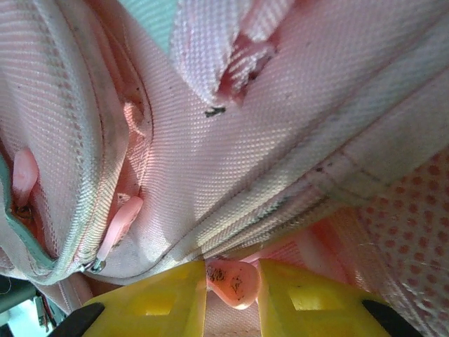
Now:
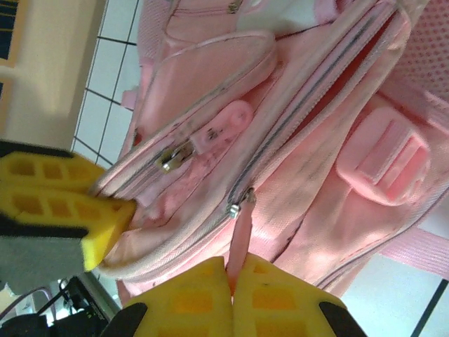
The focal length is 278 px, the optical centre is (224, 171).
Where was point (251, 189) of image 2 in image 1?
moved
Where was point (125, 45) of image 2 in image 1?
out of view
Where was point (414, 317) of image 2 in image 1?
out of view
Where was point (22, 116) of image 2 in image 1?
out of view
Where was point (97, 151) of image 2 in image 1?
out of view
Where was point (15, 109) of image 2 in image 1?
out of view
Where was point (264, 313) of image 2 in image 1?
on the gripper
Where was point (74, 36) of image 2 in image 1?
out of view
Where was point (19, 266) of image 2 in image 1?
out of view
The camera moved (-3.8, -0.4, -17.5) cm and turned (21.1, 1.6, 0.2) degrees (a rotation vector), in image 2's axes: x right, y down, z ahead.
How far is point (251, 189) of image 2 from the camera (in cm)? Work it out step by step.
Match in image 1: it moved, so can't triangulate
Estimated depth ≈ 10.4 cm
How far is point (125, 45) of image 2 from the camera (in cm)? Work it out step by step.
Match in image 1: out of view, so can't triangulate
Estimated depth ≈ 46.6 cm
